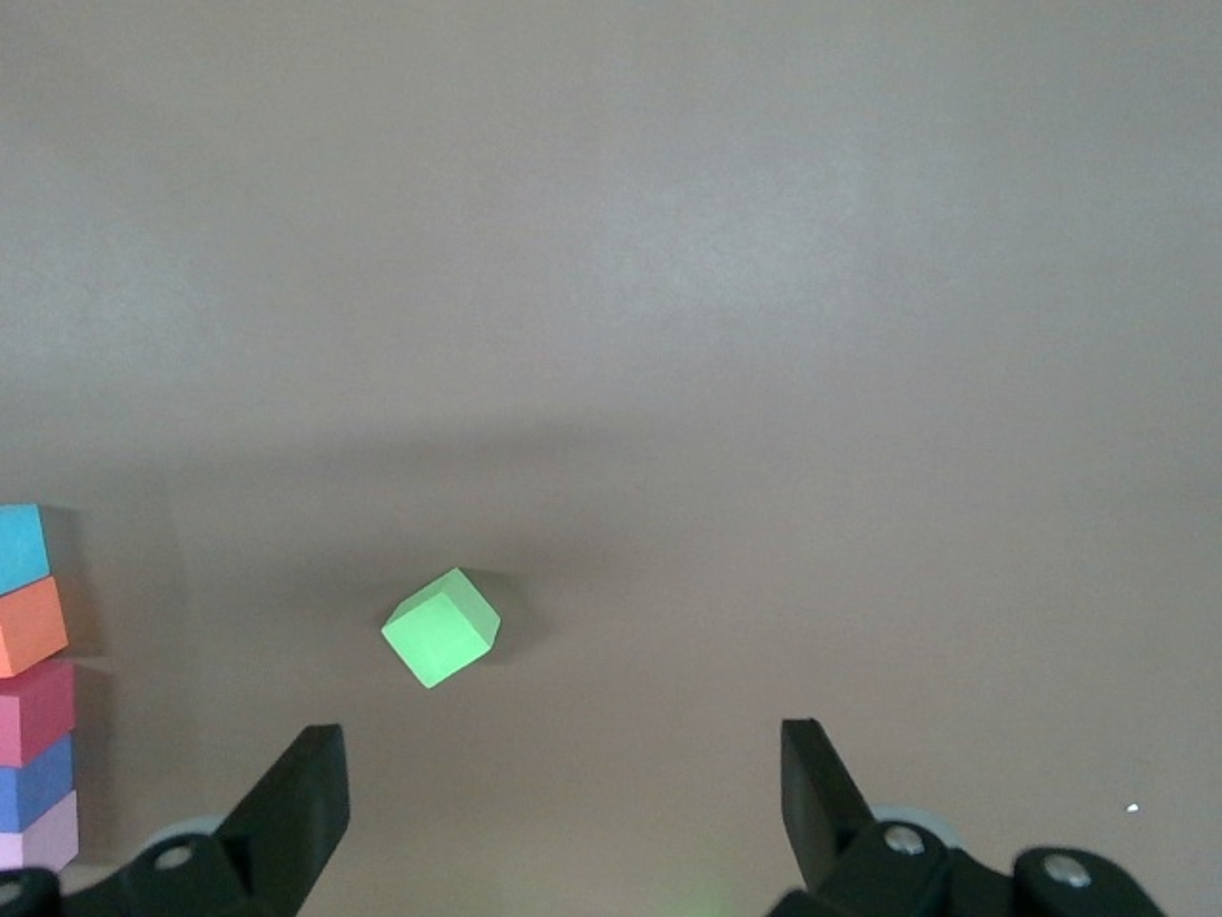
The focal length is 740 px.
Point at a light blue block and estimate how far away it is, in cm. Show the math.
Position in the image: (23, 545)
Opposite edges: (24, 505), (24, 585)
Span in pixels = 585 − 505 = 80 px
Physical span ≈ 6.4 cm
Distance = focal length × physical span / span in pixels = 740 × 6.4 / 80 = 59.2 cm
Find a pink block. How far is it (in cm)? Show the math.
Position in the image: (41, 696)
Opposite edges: (38, 663), (38, 753)
Span in pixels = 753 − 663 = 90 px
Physical span ≈ 7.1 cm
Distance = focal length × physical span / span in pixels = 740 × 7.1 / 90 = 58.4 cm
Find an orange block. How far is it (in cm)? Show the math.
Position in the image: (31, 616)
Opposite edges: (33, 583), (33, 663)
Span in pixels = 663 − 583 = 80 px
Physical span ≈ 6.4 cm
Distance = focal length × physical span / span in pixels = 740 × 6.4 / 80 = 59.2 cm
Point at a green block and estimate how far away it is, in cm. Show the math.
Position in the image: (443, 629)
Opposite edges: (400, 656), (484, 600)
Span in pixels = √((484 − 400)² + (656 − 600)²) = 101 px
Physical span ≈ 7.7 cm
Distance = focal length × physical span / span in pixels = 740 × 7.7 / 101 = 56.4 cm
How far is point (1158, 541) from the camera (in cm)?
60.4
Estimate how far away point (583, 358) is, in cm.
57.8
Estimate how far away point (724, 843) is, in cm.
65.1
